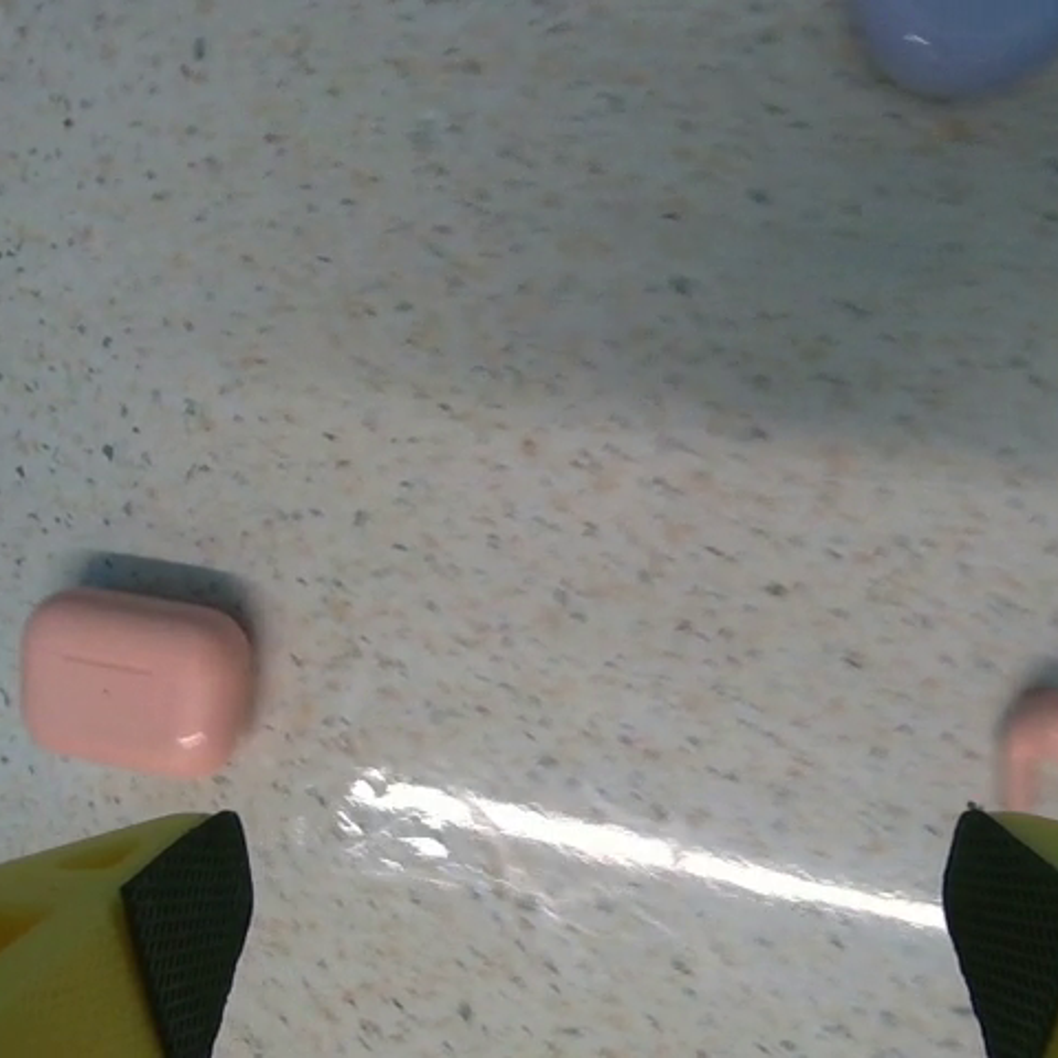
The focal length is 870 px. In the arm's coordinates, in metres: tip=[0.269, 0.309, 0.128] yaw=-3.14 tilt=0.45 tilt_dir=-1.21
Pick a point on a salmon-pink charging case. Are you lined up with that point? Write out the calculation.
Salmon-pink charging case: pixel (135, 682)
Going straight down, the gripper lands at: (672, 661)
Gap right in the image ≈ -0.129 m
Gap up in the image ≈ -0.005 m
Image right, in the arm's axes = (cos(yaw), sin(yaw)) = (cos(-3.14), sin(-3.14)) = (-1.000, -0.002)
Image up, in the arm's axes = (-sin(yaw), cos(yaw)) = (0.002, -1.000)
Move = gap right × image right + gap up × image up = -0.129 × (-1.000, -0.002) + (-0.005) × (0.002, -1.000) = (0.129, 0.005) m
Target = tip + move = (0.269, 0.309) + (0.129, 0.005) = (0.398, 0.314) m
Length of the move = √(0.129² + 0.005²) = 0.129 m
Lined up (within 0.02 m)? 0.129 ≥ 0.02, so no
